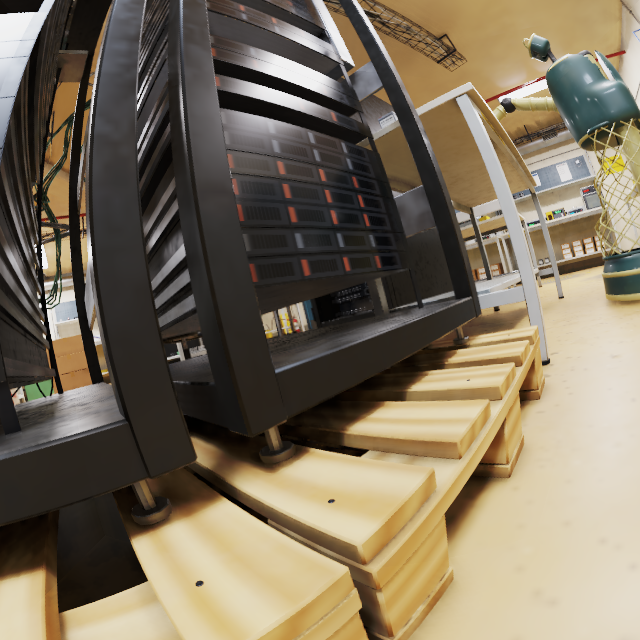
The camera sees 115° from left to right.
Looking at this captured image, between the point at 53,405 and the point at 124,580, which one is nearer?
the point at 124,580

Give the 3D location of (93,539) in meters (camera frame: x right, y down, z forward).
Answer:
(-0.397, 0.384, 0.362)

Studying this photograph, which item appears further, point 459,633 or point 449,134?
point 449,134

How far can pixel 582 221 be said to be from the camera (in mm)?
3800

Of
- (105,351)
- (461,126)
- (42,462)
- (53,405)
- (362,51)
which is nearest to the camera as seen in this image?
(42,462)

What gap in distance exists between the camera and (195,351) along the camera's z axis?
10.858 feet

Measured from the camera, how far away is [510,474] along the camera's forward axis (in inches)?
13.83

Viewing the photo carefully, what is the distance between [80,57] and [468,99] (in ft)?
5.164

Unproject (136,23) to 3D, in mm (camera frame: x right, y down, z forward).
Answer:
(-215, -347, 210)

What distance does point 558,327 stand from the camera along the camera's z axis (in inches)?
42.44

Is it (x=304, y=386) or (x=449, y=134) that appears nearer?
(x=304, y=386)

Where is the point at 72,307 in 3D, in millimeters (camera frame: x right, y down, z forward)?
(-5092, -257, 5170)

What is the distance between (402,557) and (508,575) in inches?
5.91

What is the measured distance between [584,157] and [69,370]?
812.2 cm

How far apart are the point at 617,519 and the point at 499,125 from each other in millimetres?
1265

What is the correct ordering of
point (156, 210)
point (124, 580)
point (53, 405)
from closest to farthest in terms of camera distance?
point (124, 580)
point (53, 405)
point (156, 210)

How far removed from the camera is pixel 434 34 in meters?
1.869

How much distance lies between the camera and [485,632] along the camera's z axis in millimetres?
143

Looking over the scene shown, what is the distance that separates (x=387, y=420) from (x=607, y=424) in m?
0.393

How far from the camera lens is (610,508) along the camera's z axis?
0.201 meters

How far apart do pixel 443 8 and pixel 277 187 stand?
2.740 m

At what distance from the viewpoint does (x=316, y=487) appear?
0.790 ft

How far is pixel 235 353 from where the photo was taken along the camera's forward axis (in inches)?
10.27
